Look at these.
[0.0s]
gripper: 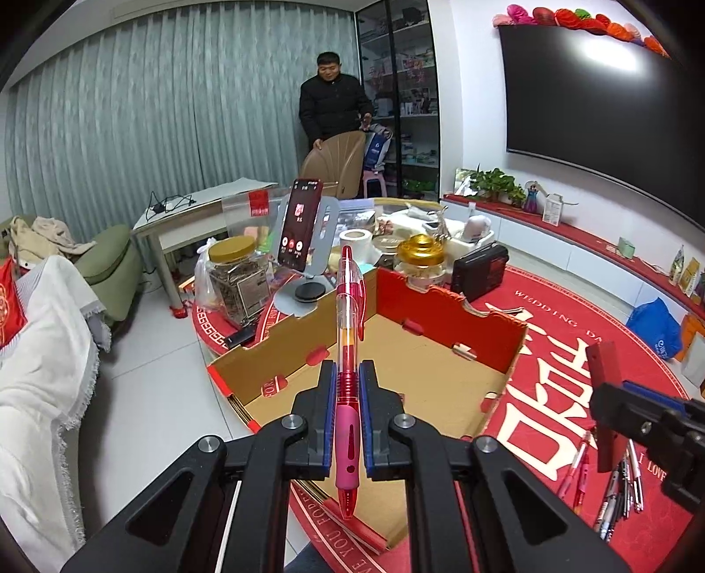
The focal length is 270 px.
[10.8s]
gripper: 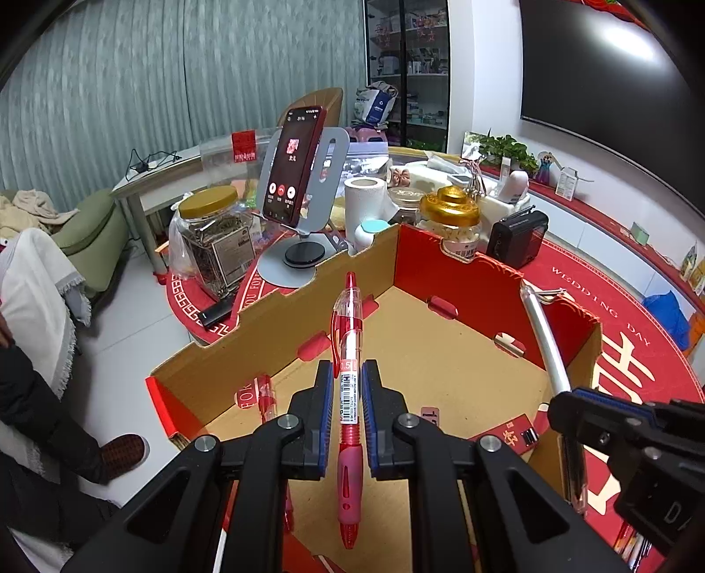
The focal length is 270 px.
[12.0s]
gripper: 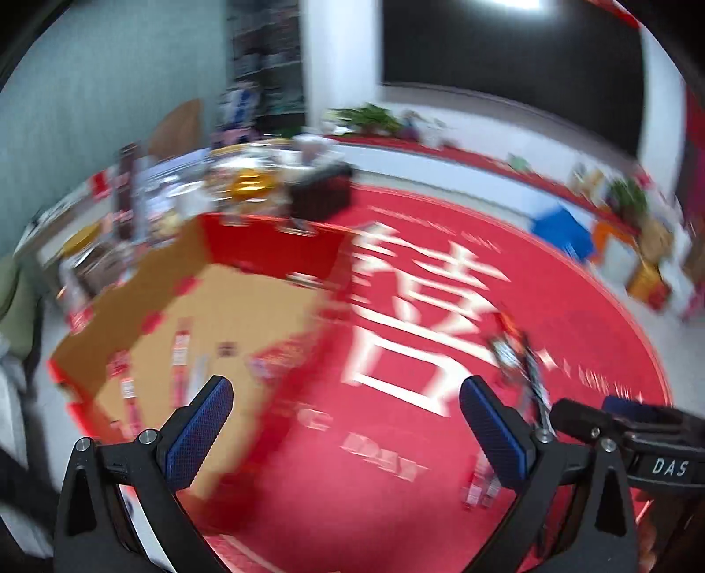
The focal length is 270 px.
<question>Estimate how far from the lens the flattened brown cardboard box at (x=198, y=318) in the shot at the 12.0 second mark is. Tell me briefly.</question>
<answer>Looks like 305 millimeters.</answer>
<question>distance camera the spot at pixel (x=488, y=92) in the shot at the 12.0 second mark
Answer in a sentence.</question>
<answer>It's about 1111 millimeters away.</answer>
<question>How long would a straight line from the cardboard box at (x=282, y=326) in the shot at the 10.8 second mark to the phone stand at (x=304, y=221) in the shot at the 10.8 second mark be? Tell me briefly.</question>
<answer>Roughly 147 millimeters in a straight line.</answer>
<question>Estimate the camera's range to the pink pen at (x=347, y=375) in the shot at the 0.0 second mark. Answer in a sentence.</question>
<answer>The camera is 116 millimeters from the pink pen at (x=347, y=375) in the shot at the 0.0 second mark.</answer>
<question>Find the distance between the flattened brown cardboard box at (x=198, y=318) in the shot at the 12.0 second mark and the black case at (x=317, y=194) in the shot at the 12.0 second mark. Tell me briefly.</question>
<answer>263 millimeters or so.</answer>
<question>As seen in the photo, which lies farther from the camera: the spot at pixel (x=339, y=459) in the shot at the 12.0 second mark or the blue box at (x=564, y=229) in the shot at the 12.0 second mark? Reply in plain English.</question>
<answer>The blue box at (x=564, y=229) in the shot at the 12.0 second mark, I'd say.</answer>
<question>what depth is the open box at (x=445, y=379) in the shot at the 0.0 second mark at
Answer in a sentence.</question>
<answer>That's 333 millimeters.</answer>
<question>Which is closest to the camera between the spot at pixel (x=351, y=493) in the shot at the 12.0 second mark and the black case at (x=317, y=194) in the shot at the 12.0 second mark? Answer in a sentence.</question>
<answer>The spot at pixel (x=351, y=493) in the shot at the 12.0 second mark is in front.</answer>
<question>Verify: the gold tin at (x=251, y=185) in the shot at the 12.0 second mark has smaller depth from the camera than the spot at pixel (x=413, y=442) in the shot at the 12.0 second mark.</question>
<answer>no</answer>
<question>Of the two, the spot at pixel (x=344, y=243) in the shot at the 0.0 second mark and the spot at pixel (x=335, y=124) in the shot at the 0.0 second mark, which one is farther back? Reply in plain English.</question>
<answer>The spot at pixel (x=335, y=124) in the shot at the 0.0 second mark, by depth.</answer>
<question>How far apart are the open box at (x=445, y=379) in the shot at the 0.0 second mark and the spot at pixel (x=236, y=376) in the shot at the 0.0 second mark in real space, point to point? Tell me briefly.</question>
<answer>Close to 265 millimeters.</answer>
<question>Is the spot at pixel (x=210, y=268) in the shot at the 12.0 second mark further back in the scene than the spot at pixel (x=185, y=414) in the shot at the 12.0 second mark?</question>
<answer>yes</answer>
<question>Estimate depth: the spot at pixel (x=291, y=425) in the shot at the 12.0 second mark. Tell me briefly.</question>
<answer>Somewhere near 214 millimeters.</answer>
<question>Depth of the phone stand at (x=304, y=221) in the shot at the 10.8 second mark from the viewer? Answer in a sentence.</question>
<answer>It's 316 millimeters away.</answer>
